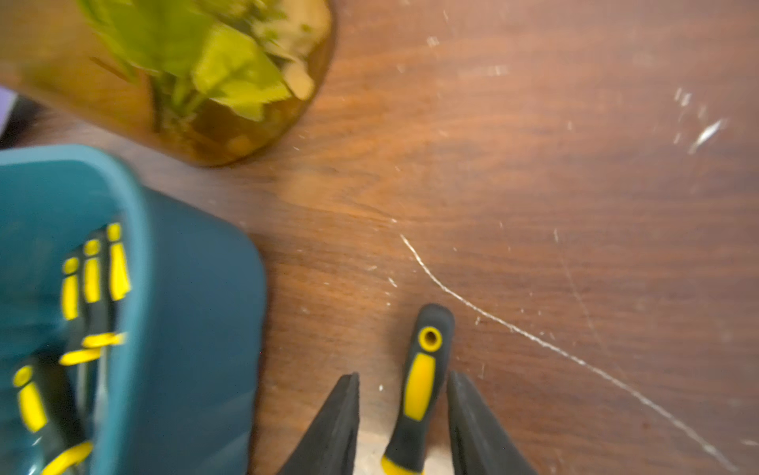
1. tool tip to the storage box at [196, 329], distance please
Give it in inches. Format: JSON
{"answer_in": 2.8}
